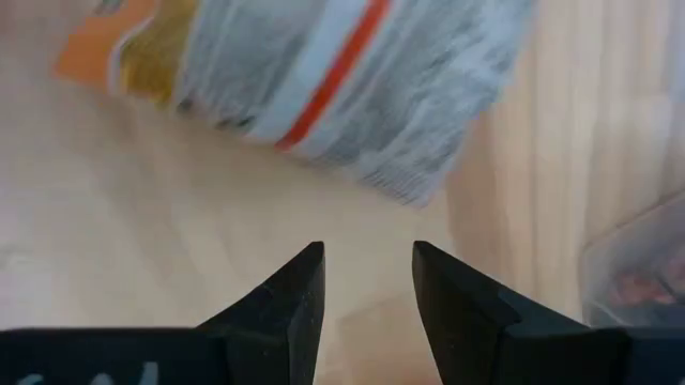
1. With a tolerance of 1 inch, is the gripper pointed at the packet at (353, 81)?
No.
